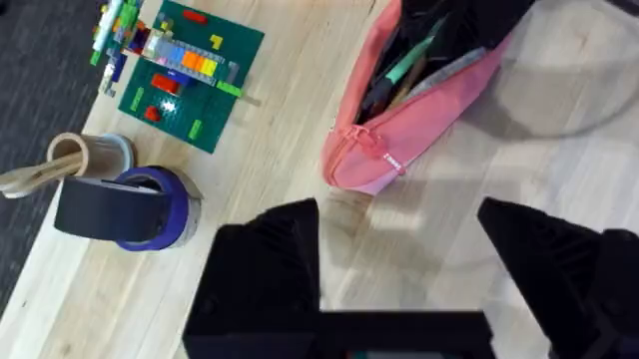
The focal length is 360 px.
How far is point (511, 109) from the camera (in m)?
0.360
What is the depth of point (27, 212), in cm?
170.6
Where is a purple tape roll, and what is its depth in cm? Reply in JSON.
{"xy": [156, 176], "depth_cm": 40.6}
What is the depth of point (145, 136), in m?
0.477
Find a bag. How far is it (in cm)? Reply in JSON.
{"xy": [375, 141], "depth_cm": 30.3}
